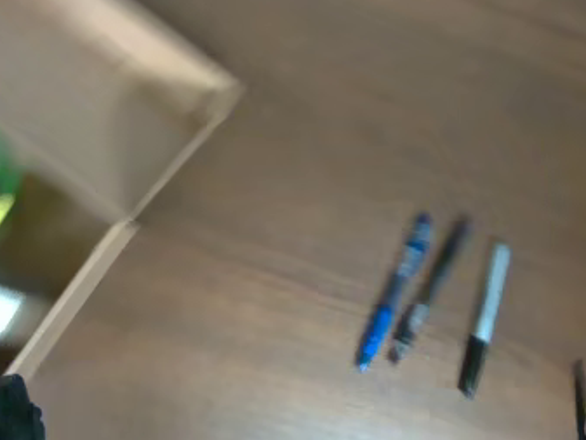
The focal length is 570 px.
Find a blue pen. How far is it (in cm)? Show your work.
Pixel: (416, 244)
Endpoints: (361, 368), (428, 218)
Size in pixels = √((428 - 361)² + (368 - 218)²) = 164 px
True size ≈ 14.1 cm
Distance = focal length × true size / size in pixels = 570 × 14.1 / 164 = 49.0 cm
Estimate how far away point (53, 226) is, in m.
0.43
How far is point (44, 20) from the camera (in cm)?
41.6
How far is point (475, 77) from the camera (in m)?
0.52
